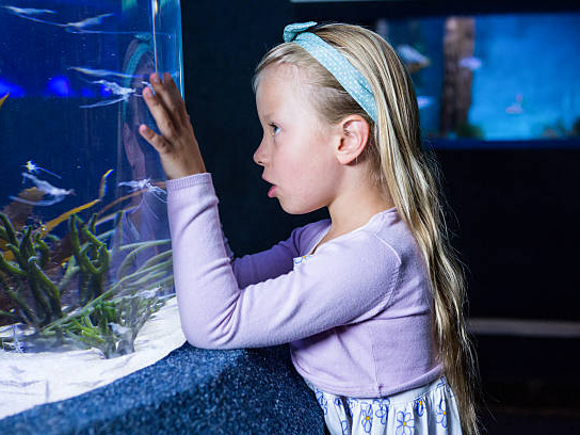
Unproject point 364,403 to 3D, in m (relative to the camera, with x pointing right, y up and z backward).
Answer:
(0.11, -0.28, -0.88)

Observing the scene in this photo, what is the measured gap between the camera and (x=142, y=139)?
0.78m

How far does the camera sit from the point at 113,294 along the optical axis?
0.73 meters

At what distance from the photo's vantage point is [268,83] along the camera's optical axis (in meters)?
0.92

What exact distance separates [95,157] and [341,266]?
350mm

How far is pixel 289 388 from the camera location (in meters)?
0.85

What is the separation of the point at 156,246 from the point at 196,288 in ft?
0.30

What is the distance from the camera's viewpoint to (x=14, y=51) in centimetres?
66

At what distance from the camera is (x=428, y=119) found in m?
5.25

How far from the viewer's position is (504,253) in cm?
345

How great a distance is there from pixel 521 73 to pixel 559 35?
1.92 ft

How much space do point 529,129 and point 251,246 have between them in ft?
17.9

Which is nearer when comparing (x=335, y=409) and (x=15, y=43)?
(x=15, y=43)

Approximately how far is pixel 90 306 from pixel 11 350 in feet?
0.33

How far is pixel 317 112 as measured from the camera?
2.92 feet

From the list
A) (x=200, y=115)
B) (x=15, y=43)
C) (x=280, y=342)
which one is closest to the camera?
(x=15, y=43)

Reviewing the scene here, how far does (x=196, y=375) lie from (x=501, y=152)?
3111 millimetres

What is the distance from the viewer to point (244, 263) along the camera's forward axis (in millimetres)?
1059

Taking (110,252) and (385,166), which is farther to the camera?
(385,166)

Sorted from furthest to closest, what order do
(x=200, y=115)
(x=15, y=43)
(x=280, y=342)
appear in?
(x=200, y=115)
(x=280, y=342)
(x=15, y=43)

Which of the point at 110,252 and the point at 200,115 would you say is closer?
the point at 110,252

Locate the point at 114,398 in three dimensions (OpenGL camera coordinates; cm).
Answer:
(-18, -19, -62)

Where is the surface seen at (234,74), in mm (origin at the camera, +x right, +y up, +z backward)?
(-115, 294, -1212)
